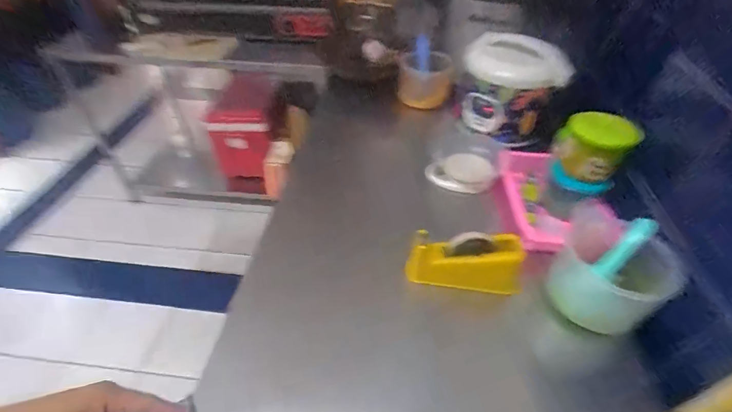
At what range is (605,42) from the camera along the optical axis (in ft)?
3.134

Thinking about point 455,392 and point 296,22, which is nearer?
point 455,392

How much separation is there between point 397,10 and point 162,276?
1732 mm

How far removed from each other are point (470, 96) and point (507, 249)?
0.525 metres

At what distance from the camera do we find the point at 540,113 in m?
0.969

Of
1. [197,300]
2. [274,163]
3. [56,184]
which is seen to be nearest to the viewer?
[197,300]

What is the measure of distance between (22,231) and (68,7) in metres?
1.173

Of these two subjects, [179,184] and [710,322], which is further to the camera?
[179,184]

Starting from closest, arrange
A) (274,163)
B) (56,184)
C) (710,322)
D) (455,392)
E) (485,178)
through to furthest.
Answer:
(710,322) → (455,392) → (485,178) → (274,163) → (56,184)

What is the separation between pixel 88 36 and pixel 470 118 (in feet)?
5.493

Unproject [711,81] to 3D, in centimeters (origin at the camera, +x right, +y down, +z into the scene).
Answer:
(57.8, -20.7, 62.3)

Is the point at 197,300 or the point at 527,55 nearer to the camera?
the point at 527,55

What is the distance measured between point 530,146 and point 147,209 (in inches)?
76.91

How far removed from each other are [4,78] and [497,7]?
259.0 centimetres

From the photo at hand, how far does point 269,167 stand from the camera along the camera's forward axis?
1953mm

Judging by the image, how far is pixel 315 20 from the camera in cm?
162.4

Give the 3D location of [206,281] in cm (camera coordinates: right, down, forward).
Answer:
(-74.9, 35.2, 174.8)

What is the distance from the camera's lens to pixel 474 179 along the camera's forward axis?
946mm

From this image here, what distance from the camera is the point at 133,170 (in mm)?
2139

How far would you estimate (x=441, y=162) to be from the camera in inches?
37.68

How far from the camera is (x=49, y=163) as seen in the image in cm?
219.1

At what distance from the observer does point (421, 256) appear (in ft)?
2.206

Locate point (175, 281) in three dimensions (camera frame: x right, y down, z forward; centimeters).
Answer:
(-89.4, 35.5, 174.8)
